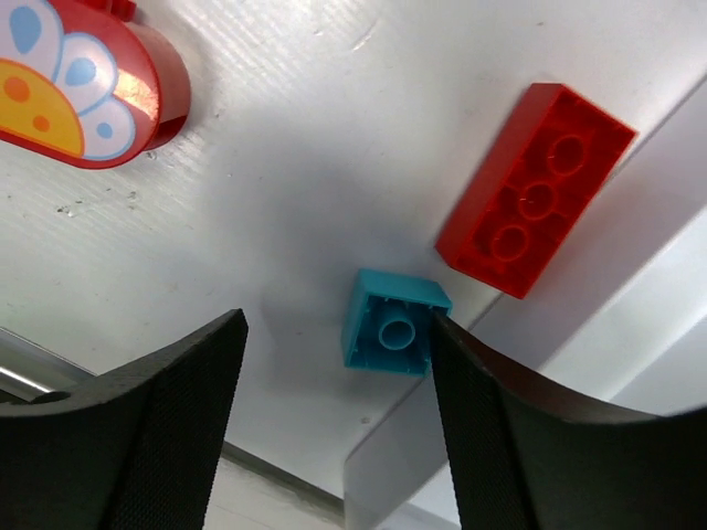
**Is the small teal brick located at (x=392, y=337) located on the left relative to the gripper in this image?
a. No
b. Yes**
a.

**In this wrist-cam shot, is the studded red brick located at (x=535, y=188) on the left or the right side of the fingers?
a. left
b. right**
b.

**How much does the wrist need to advance for the fingertips to be even with the studded red brick located at (x=535, y=188)?**
2.6 cm

**what is distance of the small teal brick located at (x=392, y=337) to the camera
a. 27.8 cm
b. 15.6 cm**
b.

